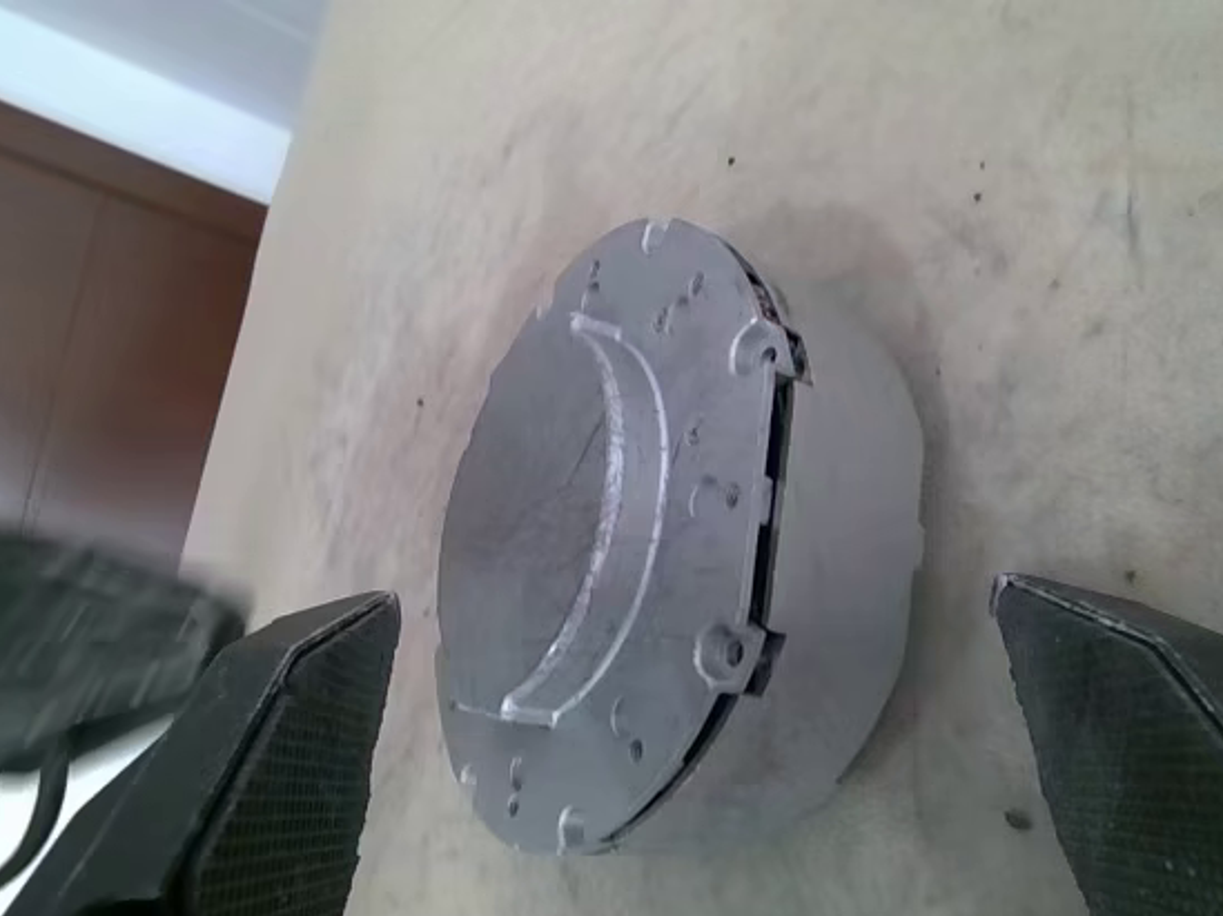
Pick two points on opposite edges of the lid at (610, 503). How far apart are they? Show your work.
True size ≈ 8.2 cm
Edge pixels: (576, 850), (638, 222)
Size in pixels = √((638 - 576)² + (850 - 222)²) = 631 px
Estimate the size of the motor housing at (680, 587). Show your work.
True size ≈ 7.8 cm
Edge pixels: (680, 221), (680, 852)
Size in pixels = 852 - 221 = 631 px
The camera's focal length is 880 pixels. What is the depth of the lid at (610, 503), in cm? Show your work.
Distance = focal length × true size / size in pixels = 880 × 8.2 / 631 = 11.4 cm
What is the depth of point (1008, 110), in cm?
11.4
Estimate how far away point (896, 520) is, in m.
0.102
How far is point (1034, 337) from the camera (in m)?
0.106
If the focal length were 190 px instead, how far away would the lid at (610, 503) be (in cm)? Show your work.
Distance = focal length × true size / size in pixels = 190 × 8.2 / 631 = 2.5 cm
